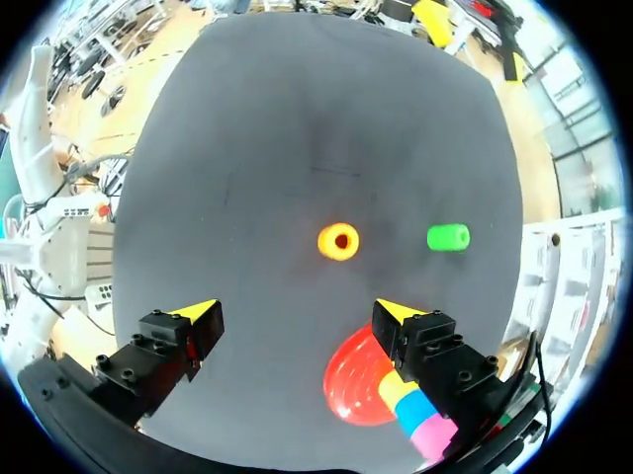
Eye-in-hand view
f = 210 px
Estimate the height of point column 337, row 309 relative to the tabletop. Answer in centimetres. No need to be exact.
Relative to the tabletop, the height of point column 337, row 309 is 0 centimetres.

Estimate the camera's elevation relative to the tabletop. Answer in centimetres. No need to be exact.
The lens's height over the tabletop is 22 centimetres.

